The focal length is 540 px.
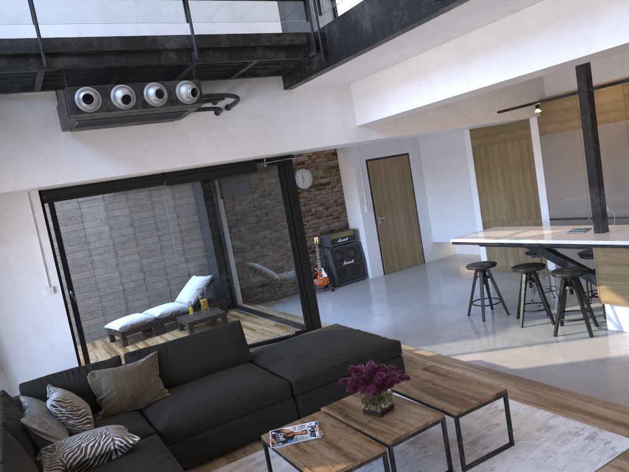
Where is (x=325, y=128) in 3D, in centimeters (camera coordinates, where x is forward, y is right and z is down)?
(572, 12, -121)

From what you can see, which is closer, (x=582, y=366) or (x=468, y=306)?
(x=582, y=366)

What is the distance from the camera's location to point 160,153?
4873mm

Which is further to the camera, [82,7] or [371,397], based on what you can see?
[82,7]

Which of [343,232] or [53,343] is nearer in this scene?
[53,343]

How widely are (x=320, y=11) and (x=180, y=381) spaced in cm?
325

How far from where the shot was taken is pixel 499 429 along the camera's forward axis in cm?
340

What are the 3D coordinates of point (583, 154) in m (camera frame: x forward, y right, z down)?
(6.98, 3.44, -1.15)

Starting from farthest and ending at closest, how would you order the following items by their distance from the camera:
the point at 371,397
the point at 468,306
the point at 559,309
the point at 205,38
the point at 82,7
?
the point at 468,306
the point at 559,309
the point at 205,38
the point at 82,7
the point at 371,397

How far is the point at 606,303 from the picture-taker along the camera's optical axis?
521 cm

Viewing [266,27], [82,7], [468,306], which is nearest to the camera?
[82,7]

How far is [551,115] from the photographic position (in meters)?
7.25

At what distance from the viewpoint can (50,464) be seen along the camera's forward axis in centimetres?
296

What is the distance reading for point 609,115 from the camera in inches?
259

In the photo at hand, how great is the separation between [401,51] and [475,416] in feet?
9.74

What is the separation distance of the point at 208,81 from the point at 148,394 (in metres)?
2.86

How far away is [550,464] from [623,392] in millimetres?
1489

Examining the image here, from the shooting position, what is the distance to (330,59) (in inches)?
184

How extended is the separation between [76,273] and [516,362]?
444 cm

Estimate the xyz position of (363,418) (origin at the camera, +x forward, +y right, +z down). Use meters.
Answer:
(3.08, 0.28, 0.99)

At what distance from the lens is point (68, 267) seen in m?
5.67

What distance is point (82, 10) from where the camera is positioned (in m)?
3.85

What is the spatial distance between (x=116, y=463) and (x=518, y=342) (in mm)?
3944
